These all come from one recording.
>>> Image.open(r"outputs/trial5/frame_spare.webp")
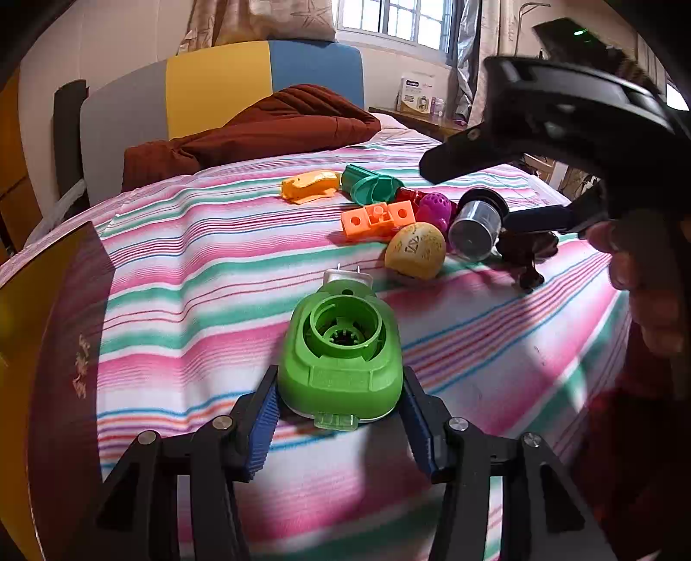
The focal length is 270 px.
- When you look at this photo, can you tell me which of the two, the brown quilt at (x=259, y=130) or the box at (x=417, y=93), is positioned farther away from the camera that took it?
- the box
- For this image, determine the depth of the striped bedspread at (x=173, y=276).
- approx. 18.6 centimeters
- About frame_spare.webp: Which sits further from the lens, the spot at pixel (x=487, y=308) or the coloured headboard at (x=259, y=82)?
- the coloured headboard at (x=259, y=82)
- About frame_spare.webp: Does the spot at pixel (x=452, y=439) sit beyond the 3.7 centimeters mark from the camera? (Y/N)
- Y
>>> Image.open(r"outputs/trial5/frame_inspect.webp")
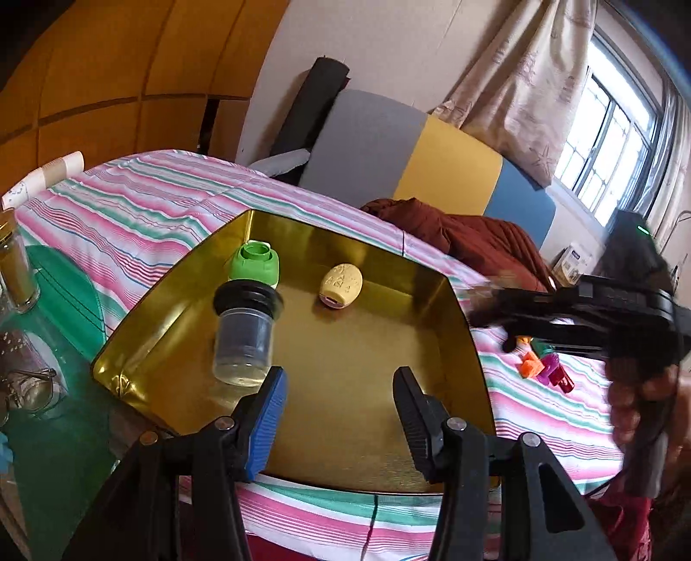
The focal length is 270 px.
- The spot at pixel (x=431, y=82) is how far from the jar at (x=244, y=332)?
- approx. 139.3 centimeters
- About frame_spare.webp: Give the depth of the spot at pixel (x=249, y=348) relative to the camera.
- approx. 13.9 centimeters
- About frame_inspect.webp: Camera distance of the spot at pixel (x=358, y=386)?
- approx. 23.0 centimeters
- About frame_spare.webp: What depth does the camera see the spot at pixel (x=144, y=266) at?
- approx. 18.6 centimeters
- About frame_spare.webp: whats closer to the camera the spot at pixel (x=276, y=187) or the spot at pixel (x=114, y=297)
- the spot at pixel (x=114, y=297)
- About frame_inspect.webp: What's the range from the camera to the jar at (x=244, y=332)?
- approx. 17.3 centimeters
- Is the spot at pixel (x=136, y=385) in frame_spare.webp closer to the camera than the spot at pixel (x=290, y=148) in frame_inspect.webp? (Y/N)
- Y
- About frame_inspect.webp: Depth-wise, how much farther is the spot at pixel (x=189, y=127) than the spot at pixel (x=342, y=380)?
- approx. 55.3 centimeters
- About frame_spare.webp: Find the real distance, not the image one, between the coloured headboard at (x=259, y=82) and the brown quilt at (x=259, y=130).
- approx. 57.4 centimeters
